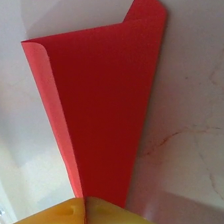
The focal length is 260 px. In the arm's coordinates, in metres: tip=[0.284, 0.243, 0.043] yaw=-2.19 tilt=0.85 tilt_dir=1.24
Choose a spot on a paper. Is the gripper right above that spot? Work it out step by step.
Paper: at (103, 105)
Going straight down, the gripper lands at: (116, 185)
Offset right in the image ≈ -0.009 m
Offset up in the image ≈ 0.034 m
Image right, in the arm's axes = (cos(yaw), sin(yaw)) = (cos(-2.19), sin(-2.19)) = (-0.580, -0.814)
Image up, in the arm's axes = (-sin(yaw), cos(yaw)) = (0.814, -0.580)
Move = offset right × image right + offset up × image up = -0.009 × (-0.580, -0.814) + 0.034 × (0.814, -0.580) = (0.033, -0.012) m
New position = tip + move = (0.284, 0.243) + (0.033, -0.012) = (0.317, 0.231) m
Length of the move = √(0.033² + (-0.012)²) = 0.035 m
Lined up (within 0.02 m)? 0.035 ≥ 0.02, so no
